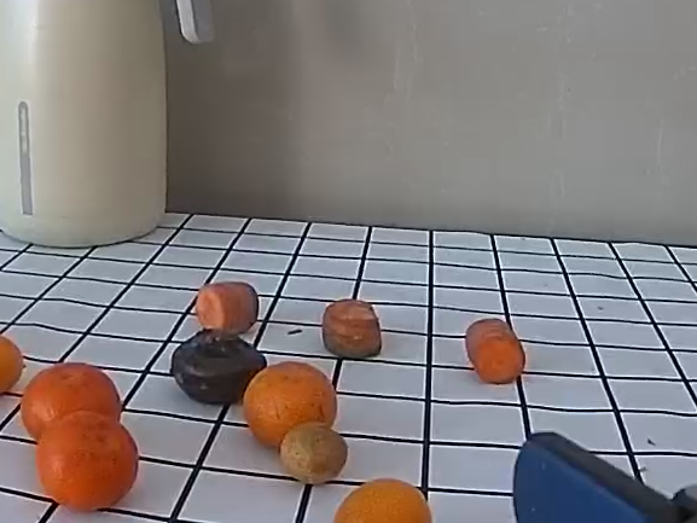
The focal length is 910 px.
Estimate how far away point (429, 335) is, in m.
0.505
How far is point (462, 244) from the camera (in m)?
0.661
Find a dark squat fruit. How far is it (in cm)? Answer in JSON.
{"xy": [210, 366], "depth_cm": 42.1}
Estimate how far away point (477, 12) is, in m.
0.671
